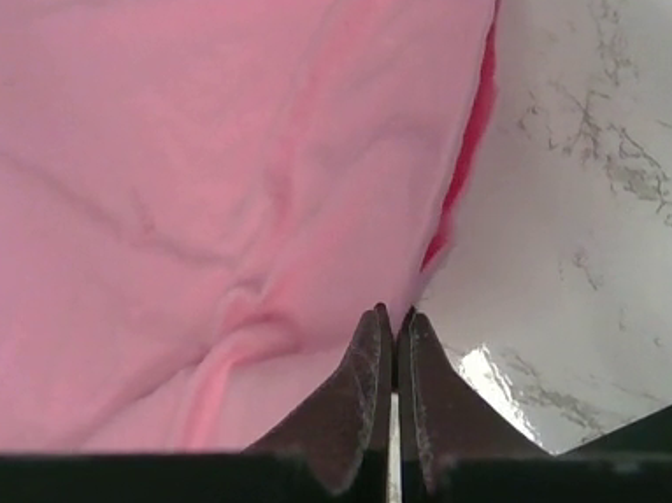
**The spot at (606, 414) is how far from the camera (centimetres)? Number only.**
28.9

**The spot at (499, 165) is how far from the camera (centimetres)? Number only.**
30.5

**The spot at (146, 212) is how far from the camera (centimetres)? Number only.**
41.1

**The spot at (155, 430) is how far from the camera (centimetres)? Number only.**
40.4

